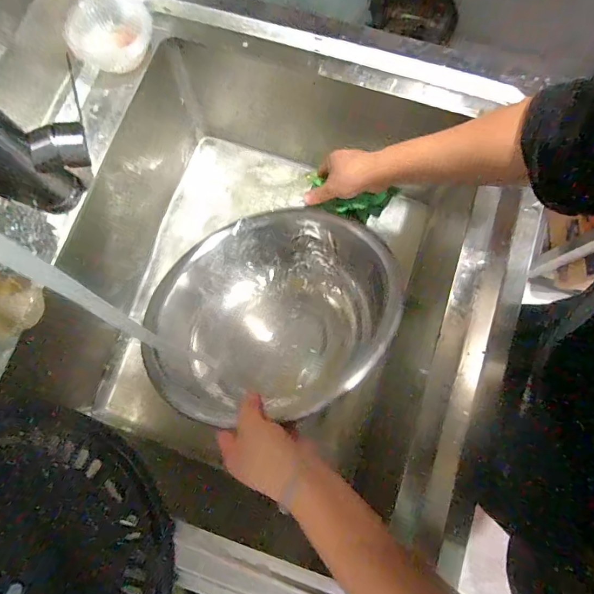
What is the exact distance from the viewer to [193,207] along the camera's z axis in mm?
611

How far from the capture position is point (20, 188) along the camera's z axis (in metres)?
0.37

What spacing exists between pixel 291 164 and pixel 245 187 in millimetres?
85

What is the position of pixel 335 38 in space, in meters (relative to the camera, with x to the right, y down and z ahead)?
(0.044, -0.298, 0.442)

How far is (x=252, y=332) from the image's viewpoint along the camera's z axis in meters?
0.50

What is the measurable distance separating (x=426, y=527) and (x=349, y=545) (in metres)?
0.06

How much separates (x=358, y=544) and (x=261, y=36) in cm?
52.4

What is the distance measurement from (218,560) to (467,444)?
0.24 meters

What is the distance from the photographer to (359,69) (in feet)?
1.46

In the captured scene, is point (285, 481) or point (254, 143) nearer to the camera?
point (285, 481)

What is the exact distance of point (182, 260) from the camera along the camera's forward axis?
0.50 m

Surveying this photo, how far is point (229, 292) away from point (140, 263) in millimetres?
185

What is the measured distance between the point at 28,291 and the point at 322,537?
35.8cm

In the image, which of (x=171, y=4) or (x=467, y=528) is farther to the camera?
(x=171, y=4)

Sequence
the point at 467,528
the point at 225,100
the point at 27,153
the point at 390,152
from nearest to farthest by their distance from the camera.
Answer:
the point at 467,528 → the point at 27,153 → the point at 390,152 → the point at 225,100

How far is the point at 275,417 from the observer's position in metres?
0.32

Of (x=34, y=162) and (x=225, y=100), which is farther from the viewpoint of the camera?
(x=225, y=100)

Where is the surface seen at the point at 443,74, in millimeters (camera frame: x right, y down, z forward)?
(168, -257, 447)

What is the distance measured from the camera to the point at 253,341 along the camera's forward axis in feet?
1.63

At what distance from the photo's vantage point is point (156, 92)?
51.3 centimetres

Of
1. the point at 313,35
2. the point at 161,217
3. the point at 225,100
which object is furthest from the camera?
the point at 161,217

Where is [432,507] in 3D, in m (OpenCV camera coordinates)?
(0.104, 0.162, 0.293)

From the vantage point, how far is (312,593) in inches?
12.98
